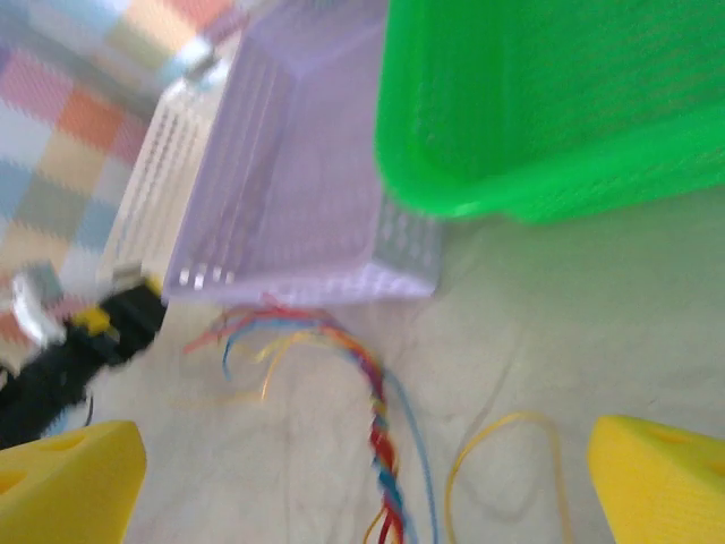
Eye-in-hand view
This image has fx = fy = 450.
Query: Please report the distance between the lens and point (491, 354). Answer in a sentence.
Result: The distance between the camera and point (491, 354) comes out to 263 mm.
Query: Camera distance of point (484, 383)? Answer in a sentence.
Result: Seen from the camera, point (484, 383) lies at a depth of 260 mm.
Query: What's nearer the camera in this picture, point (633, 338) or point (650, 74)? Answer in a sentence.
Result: Checking point (633, 338) against point (650, 74), the one with less depth is point (633, 338).
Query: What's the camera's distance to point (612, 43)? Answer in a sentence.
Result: From the lens, point (612, 43) is about 276 mm away.
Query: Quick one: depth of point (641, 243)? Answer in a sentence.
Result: Point (641, 243) appears at a camera distance of 230 mm.
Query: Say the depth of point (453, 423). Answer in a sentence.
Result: The estimated depth of point (453, 423) from the camera is 264 mm.
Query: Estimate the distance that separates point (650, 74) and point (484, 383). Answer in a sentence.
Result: The distance from point (650, 74) to point (484, 383) is 202 mm.
